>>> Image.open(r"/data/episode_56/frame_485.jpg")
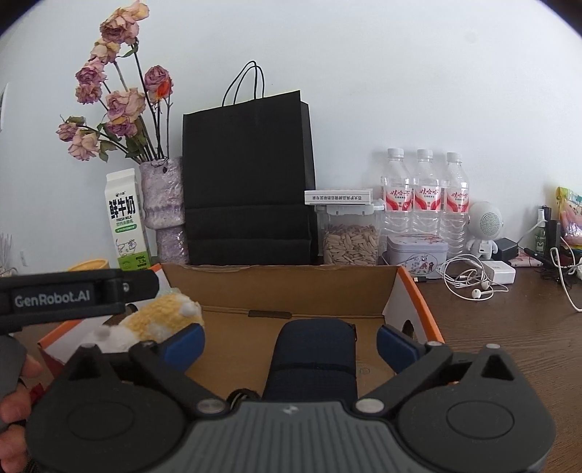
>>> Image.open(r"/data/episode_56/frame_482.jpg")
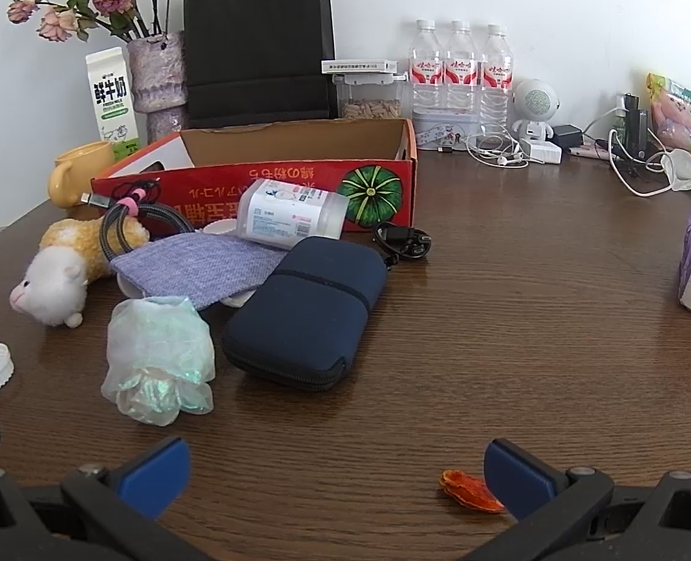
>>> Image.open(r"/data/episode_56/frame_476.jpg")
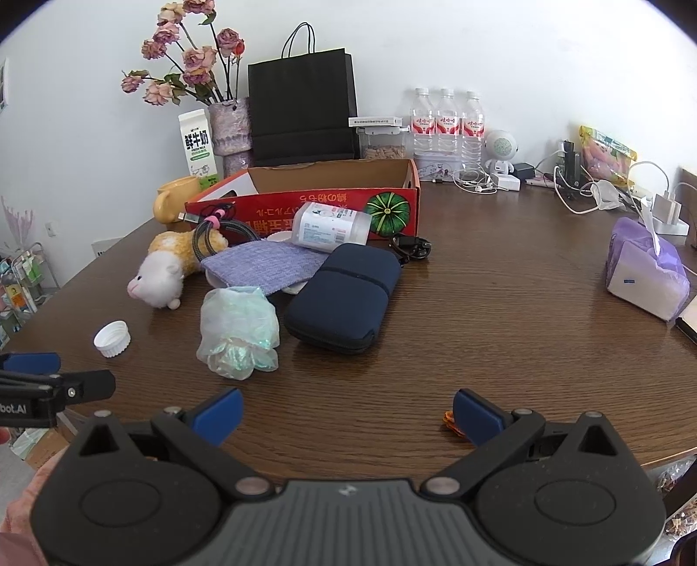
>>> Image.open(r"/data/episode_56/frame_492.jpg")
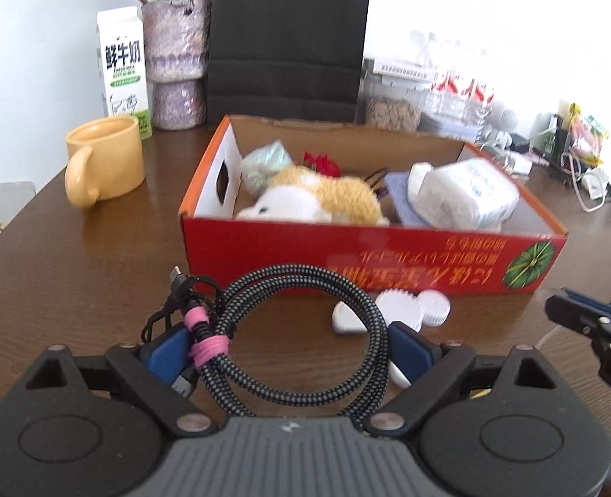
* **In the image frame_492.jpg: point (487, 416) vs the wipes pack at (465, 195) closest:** point (487, 416)
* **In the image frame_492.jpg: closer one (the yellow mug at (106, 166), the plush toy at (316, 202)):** plush toy
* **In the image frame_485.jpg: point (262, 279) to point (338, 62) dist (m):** 0.473
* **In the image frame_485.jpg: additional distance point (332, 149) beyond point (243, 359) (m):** 0.251
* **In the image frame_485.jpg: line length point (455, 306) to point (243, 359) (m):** 0.289
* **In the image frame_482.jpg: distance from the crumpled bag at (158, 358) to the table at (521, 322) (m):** 0.227
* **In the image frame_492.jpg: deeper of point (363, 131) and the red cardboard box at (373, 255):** point (363, 131)
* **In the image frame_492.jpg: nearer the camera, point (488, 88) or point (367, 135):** point (367, 135)
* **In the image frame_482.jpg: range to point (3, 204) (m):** 1.013
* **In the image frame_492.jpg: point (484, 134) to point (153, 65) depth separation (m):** 0.195
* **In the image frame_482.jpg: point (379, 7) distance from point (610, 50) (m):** 0.442
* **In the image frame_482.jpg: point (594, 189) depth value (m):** 0.561
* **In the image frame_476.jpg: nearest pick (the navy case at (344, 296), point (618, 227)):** navy case at (344, 296)
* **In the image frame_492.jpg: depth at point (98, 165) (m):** 0.300
